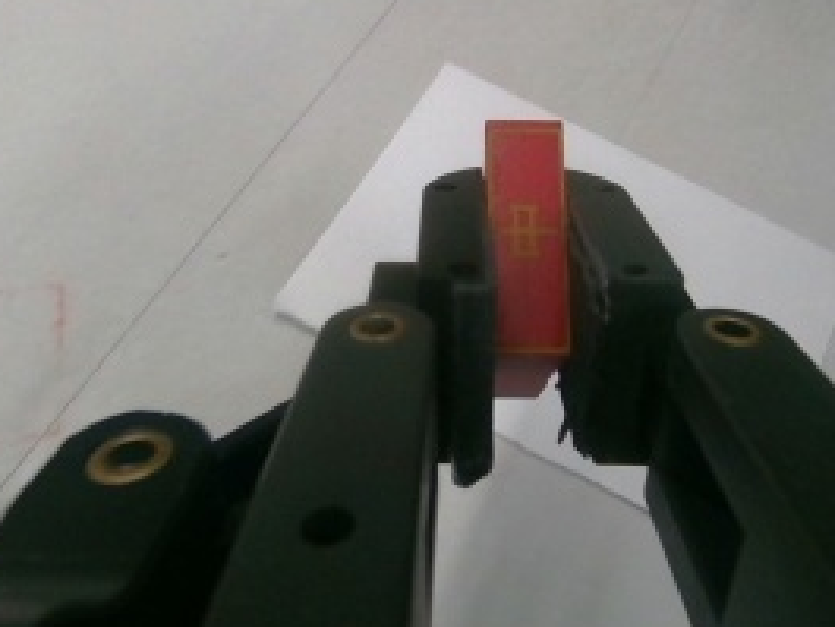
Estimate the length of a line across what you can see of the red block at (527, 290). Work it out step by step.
Real size ≈ 4.4 cm
Opposite edges: (527, 121), (527, 395)
Size in pixels = 395 - 121 = 274 px
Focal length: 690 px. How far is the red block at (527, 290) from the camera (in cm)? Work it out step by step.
Depth = focal length · real size / size in pixels = 690 · 4.4 / 274 = 11.1 cm
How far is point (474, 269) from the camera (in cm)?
9.0
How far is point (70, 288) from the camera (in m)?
0.190
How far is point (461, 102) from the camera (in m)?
0.225
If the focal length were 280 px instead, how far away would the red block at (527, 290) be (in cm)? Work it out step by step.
Depth = focal length · real size / size in pixels = 280 · 4.4 / 274 = 4.5 cm
